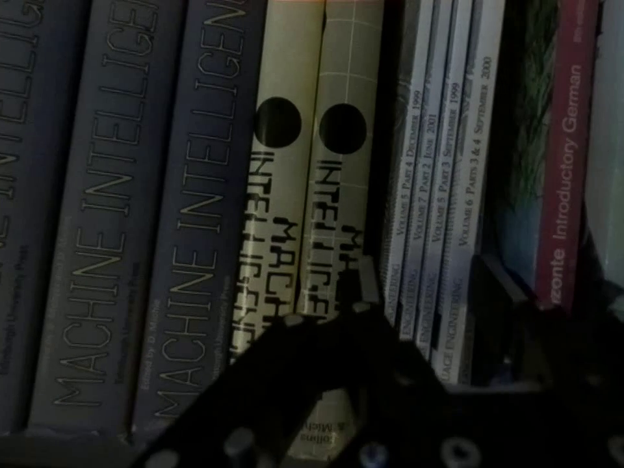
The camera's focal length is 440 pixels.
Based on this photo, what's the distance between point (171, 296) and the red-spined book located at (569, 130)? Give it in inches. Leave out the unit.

7.1

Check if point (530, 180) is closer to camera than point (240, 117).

Yes

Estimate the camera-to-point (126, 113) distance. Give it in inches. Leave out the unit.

7.9

